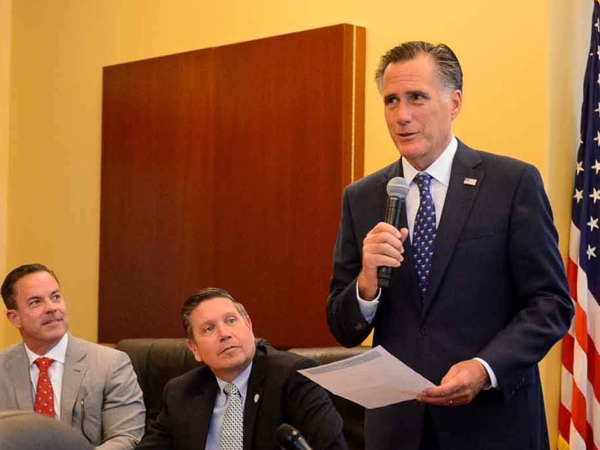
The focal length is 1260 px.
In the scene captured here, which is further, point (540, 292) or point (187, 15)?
point (187, 15)

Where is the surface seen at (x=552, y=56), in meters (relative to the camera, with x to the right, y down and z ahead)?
(0.96, -0.64, 4.90)

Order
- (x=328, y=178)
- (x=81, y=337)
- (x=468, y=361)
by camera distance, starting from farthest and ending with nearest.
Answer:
(x=81, y=337), (x=328, y=178), (x=468, y=361)

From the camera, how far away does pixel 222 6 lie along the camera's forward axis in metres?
6.22

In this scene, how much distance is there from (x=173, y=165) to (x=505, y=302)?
3172mm

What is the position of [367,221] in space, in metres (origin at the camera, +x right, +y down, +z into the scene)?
(0.19, -0.01, 3.58)

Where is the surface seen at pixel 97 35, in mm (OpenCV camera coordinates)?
(-1089, -1016, 6830)

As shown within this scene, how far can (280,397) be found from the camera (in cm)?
395

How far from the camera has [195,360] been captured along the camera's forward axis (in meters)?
5.17

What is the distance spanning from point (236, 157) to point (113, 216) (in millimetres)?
908

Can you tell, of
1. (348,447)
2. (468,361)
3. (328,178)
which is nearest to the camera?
(468,361)

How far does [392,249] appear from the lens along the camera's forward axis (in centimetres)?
319

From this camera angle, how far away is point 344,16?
5663mm

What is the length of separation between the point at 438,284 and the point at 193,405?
1.02 metres

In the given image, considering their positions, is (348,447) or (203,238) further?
(203,238)

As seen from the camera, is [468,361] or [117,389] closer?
[468,361]

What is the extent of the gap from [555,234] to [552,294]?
0.65 ft

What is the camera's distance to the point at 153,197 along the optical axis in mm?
6404

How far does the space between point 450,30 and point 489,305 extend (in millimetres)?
2074

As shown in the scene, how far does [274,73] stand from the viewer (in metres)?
5.86

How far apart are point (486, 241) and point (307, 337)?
227 centimetres

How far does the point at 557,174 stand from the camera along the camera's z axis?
488cm

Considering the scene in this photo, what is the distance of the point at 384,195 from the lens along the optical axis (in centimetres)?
356
